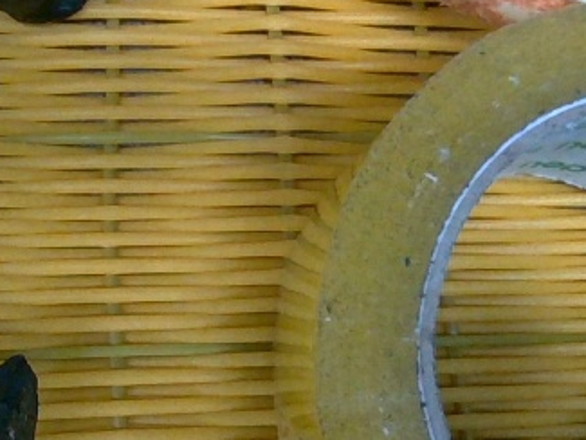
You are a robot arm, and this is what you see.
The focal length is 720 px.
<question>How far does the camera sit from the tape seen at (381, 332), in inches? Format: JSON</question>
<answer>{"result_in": 3.9}</answer>
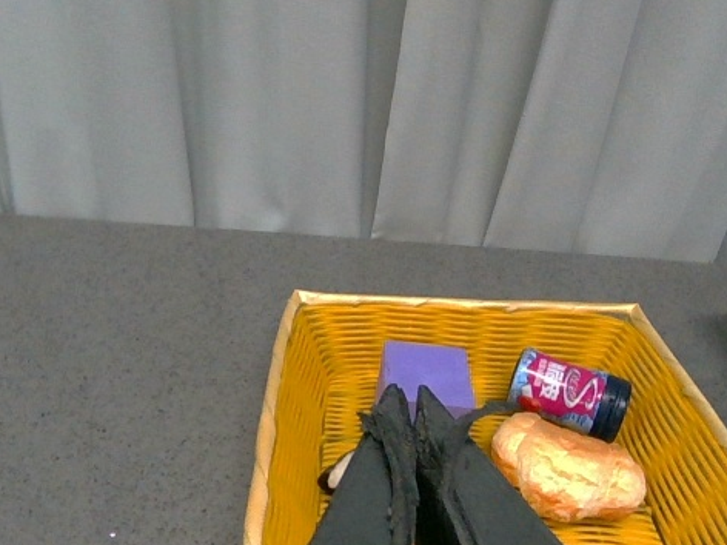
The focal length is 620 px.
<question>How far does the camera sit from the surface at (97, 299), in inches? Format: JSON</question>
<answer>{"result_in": 22.0}</answer>
